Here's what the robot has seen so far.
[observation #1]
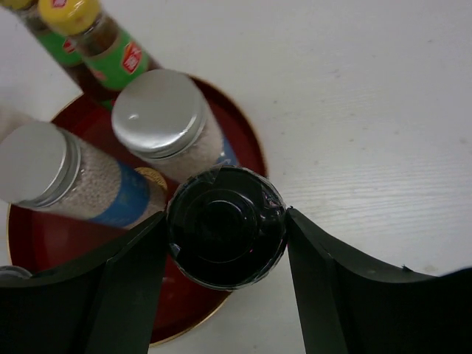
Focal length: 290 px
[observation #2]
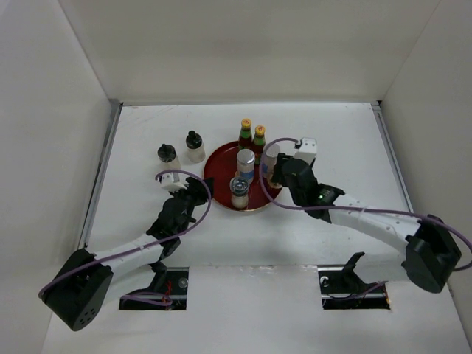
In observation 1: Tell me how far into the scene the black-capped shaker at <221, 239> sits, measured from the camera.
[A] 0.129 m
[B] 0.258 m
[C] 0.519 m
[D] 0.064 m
A
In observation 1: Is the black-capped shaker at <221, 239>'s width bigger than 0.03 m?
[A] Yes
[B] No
A
